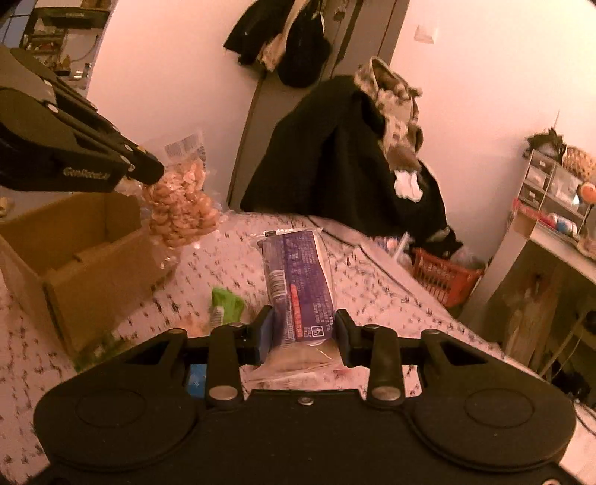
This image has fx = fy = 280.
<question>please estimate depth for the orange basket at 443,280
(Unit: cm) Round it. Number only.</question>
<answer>49</answer>
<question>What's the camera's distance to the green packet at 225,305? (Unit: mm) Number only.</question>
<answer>309</answer>
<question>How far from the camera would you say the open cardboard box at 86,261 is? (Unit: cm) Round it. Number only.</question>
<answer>18</answer>
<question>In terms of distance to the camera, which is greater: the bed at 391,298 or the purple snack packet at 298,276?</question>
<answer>bed</answer>
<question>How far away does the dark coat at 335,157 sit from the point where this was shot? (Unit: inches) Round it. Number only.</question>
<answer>22</answer>
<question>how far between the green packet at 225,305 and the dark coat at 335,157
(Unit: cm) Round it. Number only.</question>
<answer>38</answer>
